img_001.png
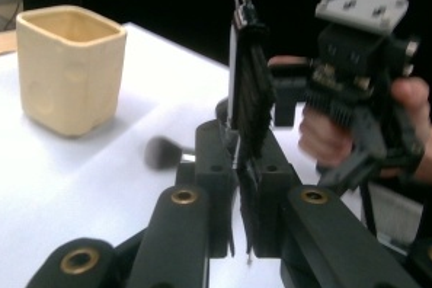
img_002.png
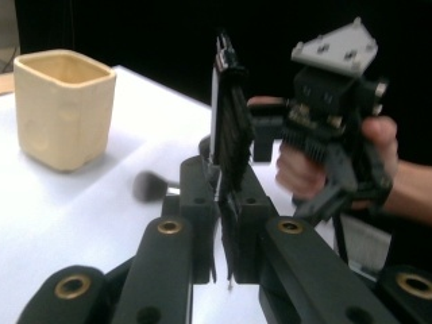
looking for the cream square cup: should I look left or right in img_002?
Left
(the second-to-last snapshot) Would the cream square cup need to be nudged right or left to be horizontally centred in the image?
Right
